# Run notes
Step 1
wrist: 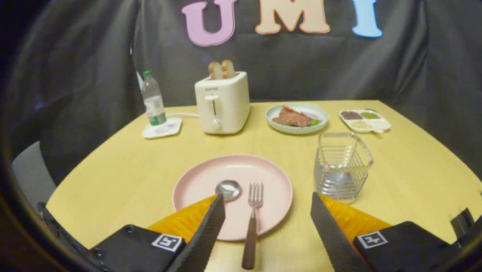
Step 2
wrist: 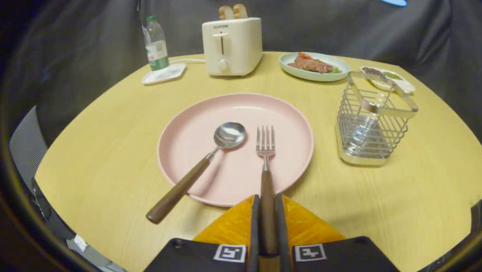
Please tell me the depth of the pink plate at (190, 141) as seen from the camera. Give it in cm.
Around 26.1 cm
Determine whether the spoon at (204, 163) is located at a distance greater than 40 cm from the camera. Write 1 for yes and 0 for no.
0
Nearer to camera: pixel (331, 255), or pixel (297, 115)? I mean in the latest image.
Pixel (331, 255)
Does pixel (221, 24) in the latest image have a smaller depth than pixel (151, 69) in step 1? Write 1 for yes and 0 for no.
1
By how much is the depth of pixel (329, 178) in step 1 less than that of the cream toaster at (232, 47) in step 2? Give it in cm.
14.6 cm
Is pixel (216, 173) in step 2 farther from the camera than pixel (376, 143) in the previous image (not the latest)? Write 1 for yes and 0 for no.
0
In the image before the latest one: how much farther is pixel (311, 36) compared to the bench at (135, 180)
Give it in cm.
Around 28.0 cm
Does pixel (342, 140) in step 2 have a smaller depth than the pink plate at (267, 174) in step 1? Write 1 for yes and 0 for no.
1
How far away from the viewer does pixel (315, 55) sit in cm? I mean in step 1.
Around 67.2 cm
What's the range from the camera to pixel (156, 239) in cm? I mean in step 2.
Around 14.6 cm
